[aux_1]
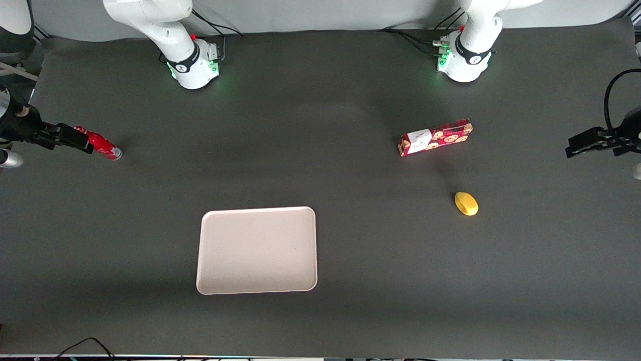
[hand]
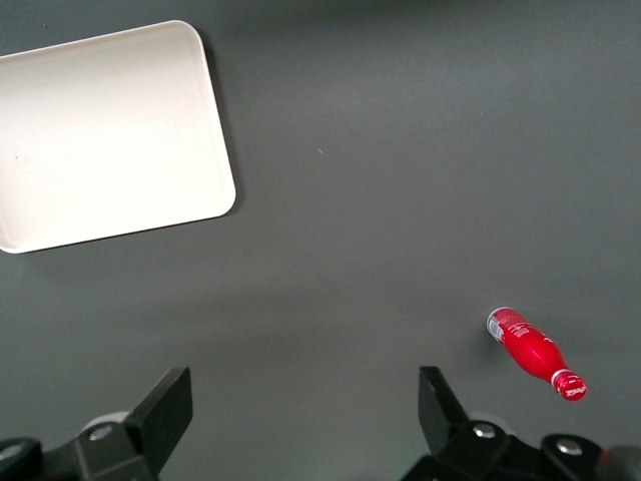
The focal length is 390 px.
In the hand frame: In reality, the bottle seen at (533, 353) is 0.05 m wide.
